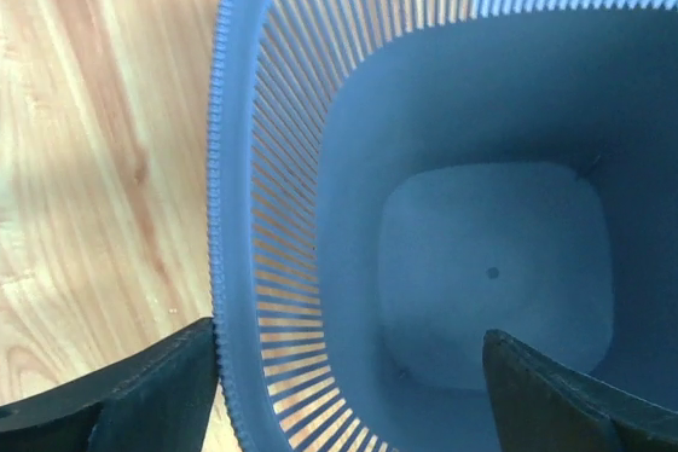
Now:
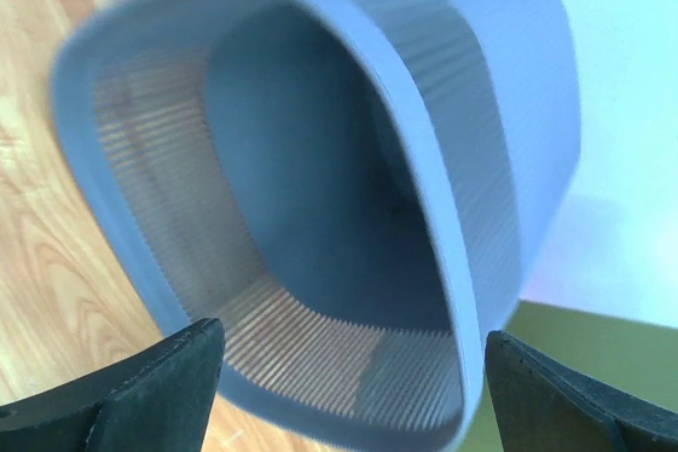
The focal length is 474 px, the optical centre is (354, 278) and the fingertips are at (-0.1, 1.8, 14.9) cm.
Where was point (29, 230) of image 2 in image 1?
[1, 330]
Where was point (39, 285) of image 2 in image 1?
[4, 399]
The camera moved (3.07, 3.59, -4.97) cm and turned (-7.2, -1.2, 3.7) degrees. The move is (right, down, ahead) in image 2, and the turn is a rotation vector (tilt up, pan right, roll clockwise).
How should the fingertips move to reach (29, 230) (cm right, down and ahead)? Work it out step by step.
Same point in image 1: (1, 330)
Lens distortion: small
Without the rotation = (1, 330) rotated by (7.2, 1.2, -3.7) degrees = (21, 292)
Disparity in y = 292 - 230 = 62 px
Pixels from centre = 292 - 278 = 14 px
Depth = (focal length × move down - pixels from centre × move ahead) / disparity = (474 × 3.59 - 14 × (-4.97)) / 62 = (1701.66 - (-69.58)) / 62 = 1771.24 / 62 = 28.6 cm
Right of the camera ≈ -19.9 cm
Down from the camera ≈ -3.0 cm
Offset = (right, down, depth) - fingertips = (-19.9, -3.0, 28.6) - (-0.1, 1.8, 14.9) = (-19.8, -4.8, 13.7) cm
Between the fingers? no
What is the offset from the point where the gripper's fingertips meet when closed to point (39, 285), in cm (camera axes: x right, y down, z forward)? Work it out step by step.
Same point in image 1: (4, 399)
Lens distortion: small
Without the rotation = (4, 399) rotated by (7.2, 1.2, -3.7) degrees = (34, 357)
Disparity in y = 357 - 285 = 72 px
Pixels from centre = 357 - 278 = 79 px
Depth = (focal length × move down - pixels from centre × move ahead) / disparity = (474 × 3.59 - 79 × (-4.97)) / 72 = (1701.66 - (-392.63)) / 72 = 2094.29 / 72 = 29.1 cm
Right of the camera ≈ -19.7 cm
Down from the camera ≈ 0.4 cm
Offset = (right, down, depth) - fingertips = (-19.7, 0.4, 29.1) - (-0.1, 1.8, 14.9) = (-19.6, -1.4, 14.2) cm
Between the fingers? no
